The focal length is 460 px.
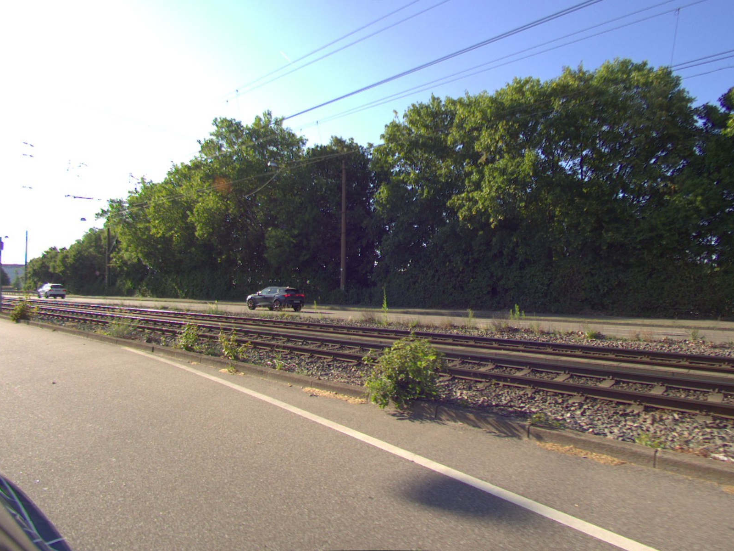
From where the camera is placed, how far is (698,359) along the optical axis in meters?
8.81

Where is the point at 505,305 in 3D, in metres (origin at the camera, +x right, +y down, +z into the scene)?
(8.80, 1.82, 28.73)

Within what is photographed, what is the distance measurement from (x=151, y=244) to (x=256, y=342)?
5366cm

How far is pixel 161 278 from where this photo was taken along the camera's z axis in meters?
59.0

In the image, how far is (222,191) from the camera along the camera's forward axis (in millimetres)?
41913

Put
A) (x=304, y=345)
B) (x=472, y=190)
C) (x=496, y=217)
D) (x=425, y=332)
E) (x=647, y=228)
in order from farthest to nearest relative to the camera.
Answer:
(x=472, y=190) > (x=496, y=217) > (x=647, y=228) > (x=425, y=332) > (x=304, y=345)

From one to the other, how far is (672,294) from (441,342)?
18.0 m

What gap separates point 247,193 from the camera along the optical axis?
44.7 metres

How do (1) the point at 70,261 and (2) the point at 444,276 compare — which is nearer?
(2) the point at 444,276

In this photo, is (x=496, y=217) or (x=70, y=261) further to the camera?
(x=70, y=261)

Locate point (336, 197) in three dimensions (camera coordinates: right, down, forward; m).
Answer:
(-2.69, -6.64, 40.27)

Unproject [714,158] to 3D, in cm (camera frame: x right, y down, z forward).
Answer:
(1713, -563, 2209)

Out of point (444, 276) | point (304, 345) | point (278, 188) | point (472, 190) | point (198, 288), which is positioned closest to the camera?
point (304, 345)

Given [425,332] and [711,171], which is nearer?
[425,332]

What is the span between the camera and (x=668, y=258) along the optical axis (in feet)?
75.8

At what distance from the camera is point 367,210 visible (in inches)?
1670

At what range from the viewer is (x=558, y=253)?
31586 millimetres

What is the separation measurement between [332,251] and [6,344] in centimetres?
2896

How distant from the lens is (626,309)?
2390 cm

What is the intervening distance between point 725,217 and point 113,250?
7563 centimetres

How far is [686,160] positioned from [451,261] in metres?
15.0

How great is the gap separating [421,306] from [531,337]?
2012cm

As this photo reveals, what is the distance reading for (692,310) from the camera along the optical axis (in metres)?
22.1
